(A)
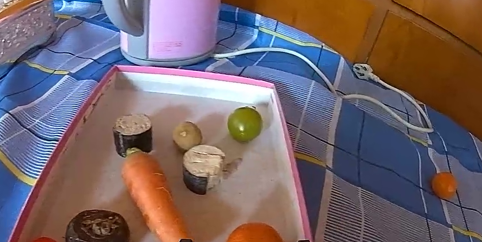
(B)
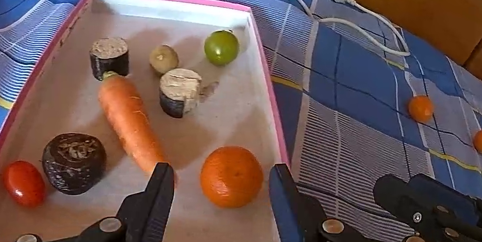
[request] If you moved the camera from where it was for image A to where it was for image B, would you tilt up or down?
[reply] down
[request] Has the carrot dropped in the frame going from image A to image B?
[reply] no
